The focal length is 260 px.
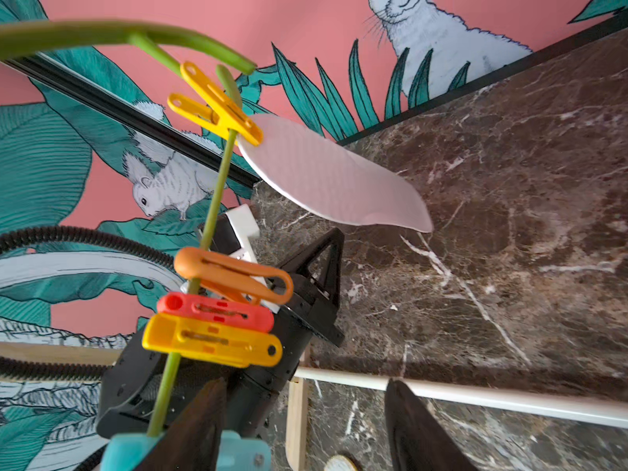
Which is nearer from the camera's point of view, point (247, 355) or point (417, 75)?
point (247, 355)

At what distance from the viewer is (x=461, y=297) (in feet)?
0.900

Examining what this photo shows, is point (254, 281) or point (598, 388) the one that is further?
point (598, 388)

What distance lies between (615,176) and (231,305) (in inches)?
12.03

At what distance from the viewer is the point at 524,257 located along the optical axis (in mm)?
248

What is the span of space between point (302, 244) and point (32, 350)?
0.361m

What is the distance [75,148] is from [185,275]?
0.600m

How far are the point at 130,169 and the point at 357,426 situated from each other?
2.076 ft

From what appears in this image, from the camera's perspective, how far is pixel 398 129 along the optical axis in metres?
0.400

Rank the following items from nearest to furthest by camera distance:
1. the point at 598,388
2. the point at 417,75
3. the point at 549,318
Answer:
the point at 598,388, the point at 549,318, the point at 417,75

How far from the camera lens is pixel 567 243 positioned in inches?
9.08

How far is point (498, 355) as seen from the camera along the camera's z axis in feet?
0.786

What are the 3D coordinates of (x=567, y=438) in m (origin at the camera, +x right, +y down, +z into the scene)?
(0.184, 0.138, 0.198)

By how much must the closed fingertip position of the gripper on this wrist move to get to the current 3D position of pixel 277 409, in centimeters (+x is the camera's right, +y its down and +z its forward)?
(-5.5, 20.5, 31.5)

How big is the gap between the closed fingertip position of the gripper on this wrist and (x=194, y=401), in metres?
0.037

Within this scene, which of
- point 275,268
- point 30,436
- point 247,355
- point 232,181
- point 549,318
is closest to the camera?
point 247,355

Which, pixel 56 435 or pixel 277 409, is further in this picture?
pixel 56 435

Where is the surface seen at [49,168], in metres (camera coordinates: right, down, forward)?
(-0.504, -0.118, 0.479)

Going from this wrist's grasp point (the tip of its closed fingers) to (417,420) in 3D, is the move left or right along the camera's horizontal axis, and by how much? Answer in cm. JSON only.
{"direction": "right", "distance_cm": 3.2}

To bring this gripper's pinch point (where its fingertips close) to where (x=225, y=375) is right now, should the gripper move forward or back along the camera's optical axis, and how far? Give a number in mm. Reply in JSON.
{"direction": "forward", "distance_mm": 83}

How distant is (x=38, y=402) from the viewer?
448 mm

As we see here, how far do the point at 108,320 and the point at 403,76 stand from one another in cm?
68.2

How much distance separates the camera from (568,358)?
0.210m

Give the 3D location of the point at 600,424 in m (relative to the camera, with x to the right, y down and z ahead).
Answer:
(0.198, 0.123, 0.189)

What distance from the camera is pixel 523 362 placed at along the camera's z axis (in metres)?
0.227

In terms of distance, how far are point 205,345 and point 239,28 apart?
39.9 cm

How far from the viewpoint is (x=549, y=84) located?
10.88 inches
